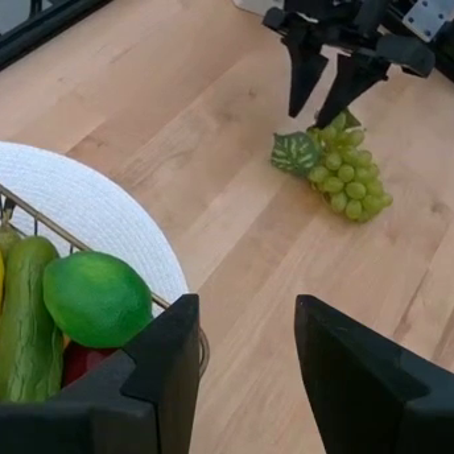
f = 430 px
**Question:** how to center the jaws on the cucumber at [28, 338]? left or right, up or down, how much
(in mm)
**Answer:** 112 mm to the left, 80 mm down

**Question:** Tell me how much farther the gripper must advance to line up with the cucumber at [28, 338]. (in mm)
**Answer:** 113 mm

